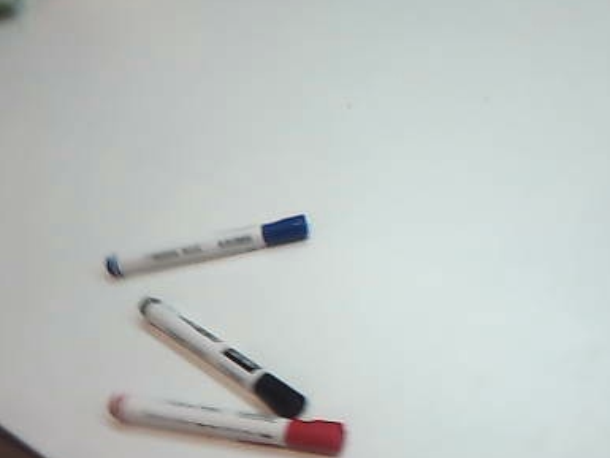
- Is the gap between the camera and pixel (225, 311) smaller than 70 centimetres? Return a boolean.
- true
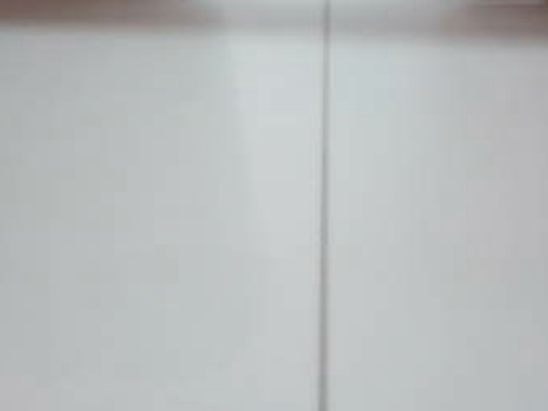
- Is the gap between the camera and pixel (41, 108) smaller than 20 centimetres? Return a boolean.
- false
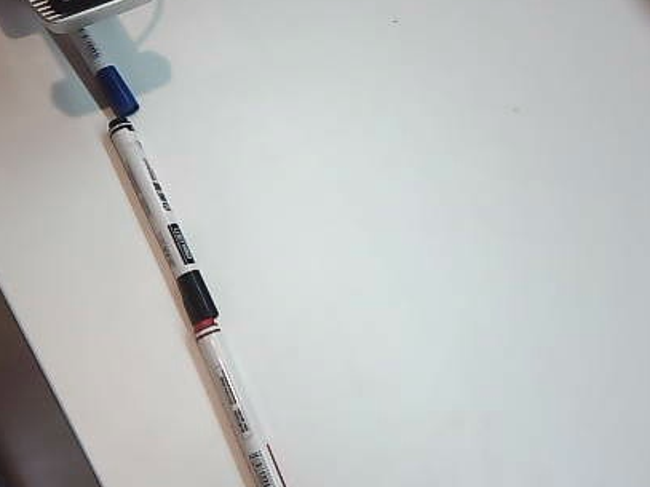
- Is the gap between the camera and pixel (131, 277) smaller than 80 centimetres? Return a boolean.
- true
